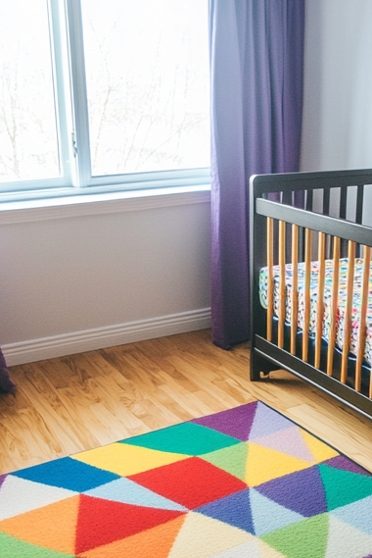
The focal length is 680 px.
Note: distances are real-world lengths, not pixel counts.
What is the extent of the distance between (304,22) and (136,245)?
4.98 ft

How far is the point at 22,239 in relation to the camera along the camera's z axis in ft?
10.8

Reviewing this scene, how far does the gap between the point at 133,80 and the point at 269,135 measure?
77cm

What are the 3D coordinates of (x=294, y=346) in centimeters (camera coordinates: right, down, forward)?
(46, 29, 288)

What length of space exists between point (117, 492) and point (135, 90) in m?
2.08

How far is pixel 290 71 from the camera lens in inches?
144

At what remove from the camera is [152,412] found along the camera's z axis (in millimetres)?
2906

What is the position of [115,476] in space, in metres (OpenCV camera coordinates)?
(-0.25, 0.70, 2.44)

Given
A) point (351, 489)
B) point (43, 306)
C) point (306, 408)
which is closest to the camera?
point (351, 489)

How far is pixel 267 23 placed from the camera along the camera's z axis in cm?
354

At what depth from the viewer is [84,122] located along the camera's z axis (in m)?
3.41

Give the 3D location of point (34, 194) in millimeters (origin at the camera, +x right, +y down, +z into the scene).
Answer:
(-735, -412, 3418)

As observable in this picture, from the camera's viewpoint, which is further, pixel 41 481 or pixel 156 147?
pixel 156 147

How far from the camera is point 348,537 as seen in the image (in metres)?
2.05

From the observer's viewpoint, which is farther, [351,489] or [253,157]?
[253,157]

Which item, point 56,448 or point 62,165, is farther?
point 62,165

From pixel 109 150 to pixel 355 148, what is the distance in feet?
4.20

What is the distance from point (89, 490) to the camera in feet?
7.75

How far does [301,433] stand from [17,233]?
5.30 feet

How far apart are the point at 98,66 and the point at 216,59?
588 millimetres

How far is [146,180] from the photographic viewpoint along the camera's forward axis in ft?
12.1

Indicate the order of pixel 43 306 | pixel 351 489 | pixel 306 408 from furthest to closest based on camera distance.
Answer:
pixel 43 306
pixel 306 408
pixel 351 489

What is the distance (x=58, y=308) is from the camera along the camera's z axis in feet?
11.4
